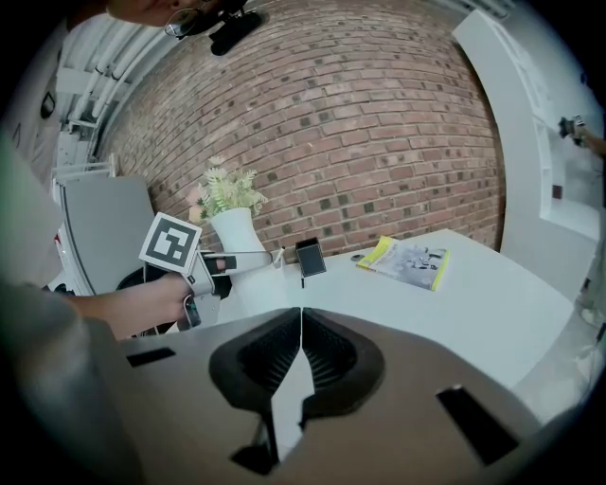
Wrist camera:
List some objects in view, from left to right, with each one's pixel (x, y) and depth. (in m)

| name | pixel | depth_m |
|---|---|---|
| white vase | [258, 291] | 0.229 |
| yellow magazine | [423, 267] | 0.339 |

